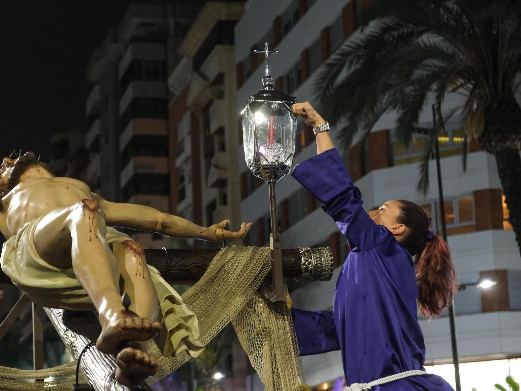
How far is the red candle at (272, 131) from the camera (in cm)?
624.0
